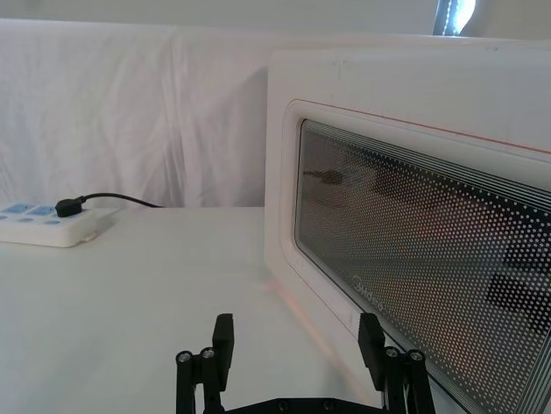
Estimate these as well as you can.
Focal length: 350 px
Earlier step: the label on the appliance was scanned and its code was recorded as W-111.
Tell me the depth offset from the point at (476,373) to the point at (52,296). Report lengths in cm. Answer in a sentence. The depth gap between the point at (476,373) and the farther point at (52,296) is 19.8 cm.
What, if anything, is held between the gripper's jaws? The gripper's jaws are open and holding nothing.
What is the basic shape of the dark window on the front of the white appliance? Rectangular
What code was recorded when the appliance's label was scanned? W-111
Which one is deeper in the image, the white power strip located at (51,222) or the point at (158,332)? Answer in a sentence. Between the point at (158,332) and the white power strip located at (51,222), the greater distance from the camera belongs to the white power strip located at (51,222).
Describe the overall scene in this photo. A white appliance with a dark, dotted window, resembling a microwave, stands on the right of a white tabletop. On the left is a white power strip with a black plug and cord, and white fabric hangs behind the table. The open black jaws of a gripper reach in from the bottom.
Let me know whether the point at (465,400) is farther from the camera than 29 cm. no
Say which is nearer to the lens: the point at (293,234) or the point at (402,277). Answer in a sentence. Weighing the point at (293,234) against the point at (402,277) for camera distance, the nearer is the point at (402,277).
